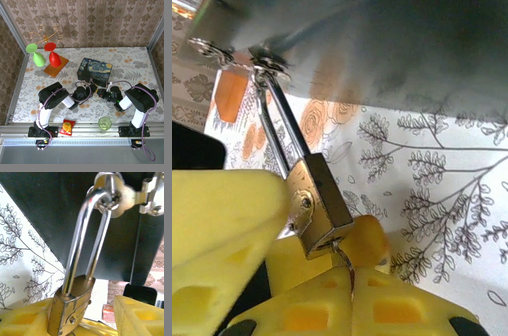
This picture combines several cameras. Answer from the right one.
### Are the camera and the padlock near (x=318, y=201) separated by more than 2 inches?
yes

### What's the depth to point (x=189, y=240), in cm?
Approximately 6.2 centimeters.

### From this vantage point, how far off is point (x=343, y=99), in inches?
Somewhere near 5.9 inches.

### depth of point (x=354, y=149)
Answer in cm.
Point (x=354, y=149) sits about 16.1 centimeters away.

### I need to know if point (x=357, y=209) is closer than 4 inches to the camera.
no

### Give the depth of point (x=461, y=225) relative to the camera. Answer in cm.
Its depth is about 9.9 centimeters.

